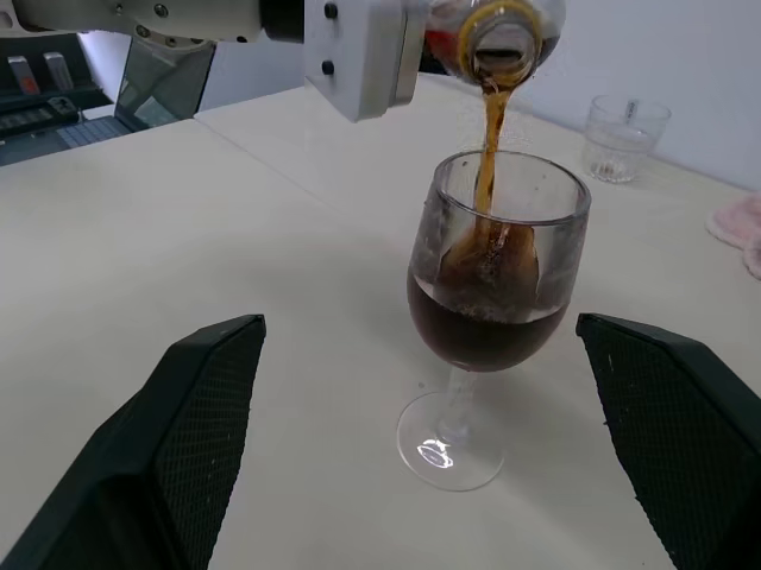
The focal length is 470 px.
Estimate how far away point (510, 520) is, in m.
0.26
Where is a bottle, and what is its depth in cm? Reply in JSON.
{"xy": [495, 42], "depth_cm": 15.3}
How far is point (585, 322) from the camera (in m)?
0.10
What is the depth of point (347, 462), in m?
0.28
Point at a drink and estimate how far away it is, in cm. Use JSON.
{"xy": [477, 343], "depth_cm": 19.0}
